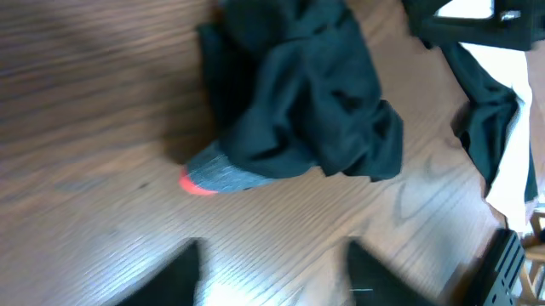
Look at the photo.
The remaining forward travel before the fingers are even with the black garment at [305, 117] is 9.7 centimetres.
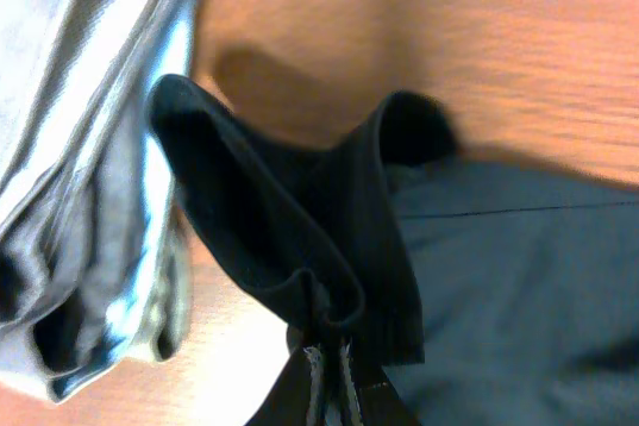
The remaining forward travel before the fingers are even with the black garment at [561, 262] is 9.0 centimetres.
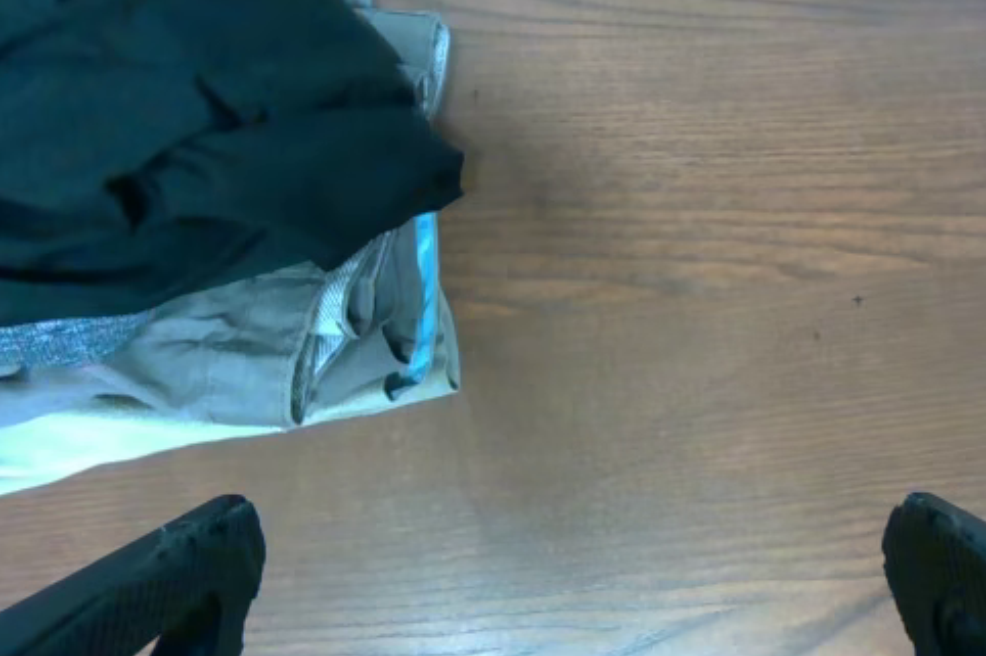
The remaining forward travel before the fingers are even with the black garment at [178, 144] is 18.6 centimetres.
